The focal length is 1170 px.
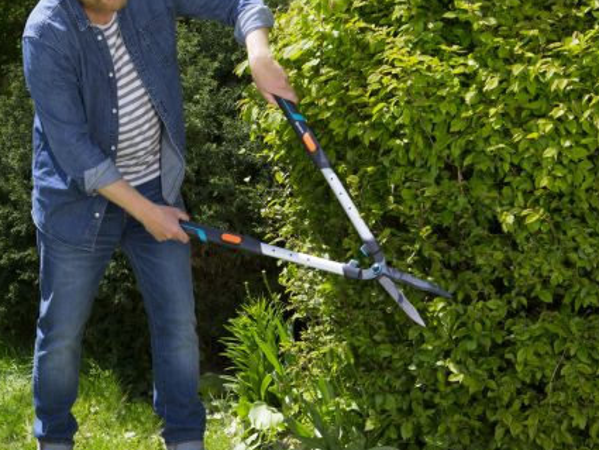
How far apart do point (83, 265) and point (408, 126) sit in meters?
1.20

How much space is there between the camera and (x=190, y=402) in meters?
4.00

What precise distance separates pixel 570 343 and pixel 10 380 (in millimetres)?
2771

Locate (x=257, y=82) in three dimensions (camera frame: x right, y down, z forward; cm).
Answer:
(-13, -43, 353)

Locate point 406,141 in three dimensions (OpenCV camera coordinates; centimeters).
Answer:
(31, -24, 338)

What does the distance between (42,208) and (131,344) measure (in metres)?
1.39

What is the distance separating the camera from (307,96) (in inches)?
143

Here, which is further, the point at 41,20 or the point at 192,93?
the point at 192,93

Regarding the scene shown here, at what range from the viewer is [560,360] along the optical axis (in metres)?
3.33

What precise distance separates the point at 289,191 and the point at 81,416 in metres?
1.46

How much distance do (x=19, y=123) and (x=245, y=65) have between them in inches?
74.4

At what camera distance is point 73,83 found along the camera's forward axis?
11.9ft

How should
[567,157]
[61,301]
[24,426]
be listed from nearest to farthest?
[567,157]
[61,301]
[24,426]

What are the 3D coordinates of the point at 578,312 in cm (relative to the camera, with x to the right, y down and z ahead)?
(80, 25, 340)

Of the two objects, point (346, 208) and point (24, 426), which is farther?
point (24, 426)

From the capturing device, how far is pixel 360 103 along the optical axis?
11.7ft

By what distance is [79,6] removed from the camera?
3.63 meters

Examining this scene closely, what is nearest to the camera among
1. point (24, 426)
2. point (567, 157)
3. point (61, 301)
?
point (567, 157)

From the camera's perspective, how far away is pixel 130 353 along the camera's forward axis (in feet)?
16.7

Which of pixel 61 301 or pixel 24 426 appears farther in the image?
pixel 24 426

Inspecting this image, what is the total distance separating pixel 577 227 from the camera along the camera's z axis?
3.24 meters

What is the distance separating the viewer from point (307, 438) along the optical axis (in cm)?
397

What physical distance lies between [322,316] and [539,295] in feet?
3.10
